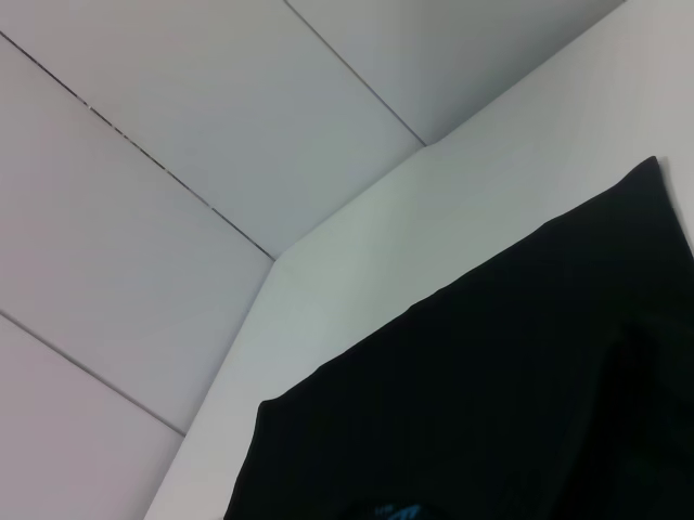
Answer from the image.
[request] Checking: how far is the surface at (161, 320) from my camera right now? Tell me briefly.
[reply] Estimated at 1.034 m.
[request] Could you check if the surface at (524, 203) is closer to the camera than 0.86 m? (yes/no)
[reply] yes
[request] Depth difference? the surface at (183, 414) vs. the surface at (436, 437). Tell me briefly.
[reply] The surface at (183, 414) is 0.489 m farther back.
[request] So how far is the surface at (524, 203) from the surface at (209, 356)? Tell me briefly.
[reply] ~0.611 m
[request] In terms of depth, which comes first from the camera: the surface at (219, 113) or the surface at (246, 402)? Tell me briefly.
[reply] The surface at (246, 402).
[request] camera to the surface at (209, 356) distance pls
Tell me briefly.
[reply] Roughly 1.062 m from the viewpoint.
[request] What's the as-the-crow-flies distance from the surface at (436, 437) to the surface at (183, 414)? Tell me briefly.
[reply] Roughly 0.591 m.
